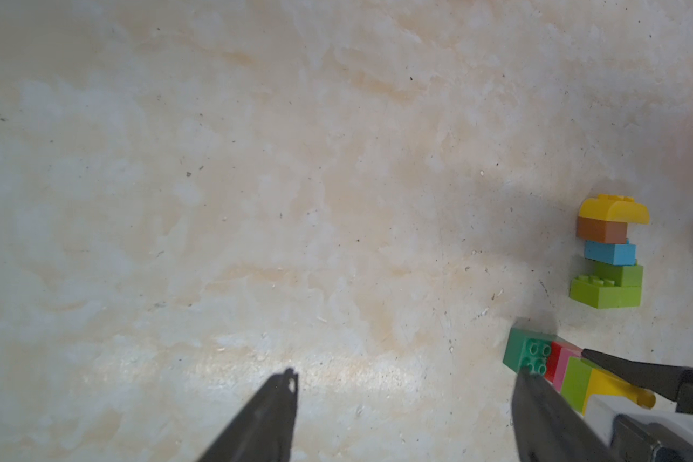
Looking at the image, how far left or right of the fingertips is the red brick at (558, 355)?
A. left 14 centimeters
B. right 14 centimeters
B
How far must you still advance to be level with the red brick at (558, 355)?
A. 16 centimeters
B. 34 centimeters
A
